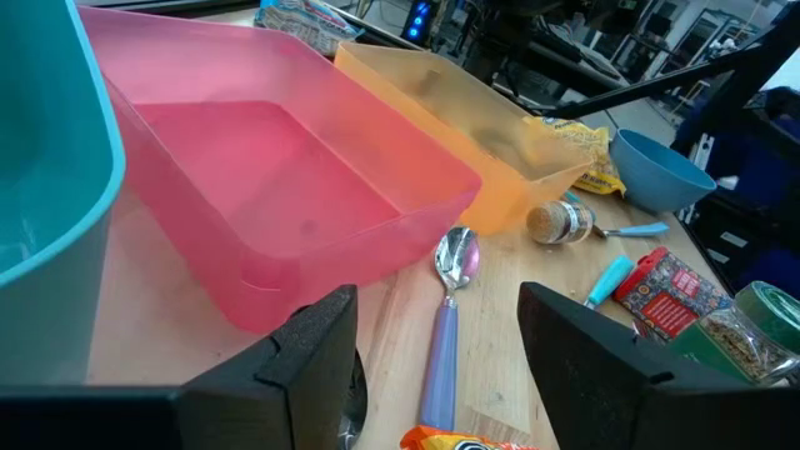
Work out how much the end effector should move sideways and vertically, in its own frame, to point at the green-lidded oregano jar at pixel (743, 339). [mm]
182 millimeters to the right, 81 millimeters down
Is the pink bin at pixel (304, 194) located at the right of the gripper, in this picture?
No
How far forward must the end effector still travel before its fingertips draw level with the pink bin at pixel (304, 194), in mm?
Approx. 200 millimeters
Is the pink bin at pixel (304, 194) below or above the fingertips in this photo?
Above
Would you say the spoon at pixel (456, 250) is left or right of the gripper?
Right
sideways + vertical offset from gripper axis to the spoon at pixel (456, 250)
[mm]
30 millimeters to the right, 65 millimeters down
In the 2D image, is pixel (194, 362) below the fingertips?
Yes
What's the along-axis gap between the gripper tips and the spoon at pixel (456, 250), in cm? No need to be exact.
Approx. 19 centimeters
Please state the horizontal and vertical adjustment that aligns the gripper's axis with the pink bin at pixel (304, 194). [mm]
86 millimeters to the left, 25 millimeters down
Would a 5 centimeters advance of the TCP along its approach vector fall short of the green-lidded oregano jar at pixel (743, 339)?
Yes
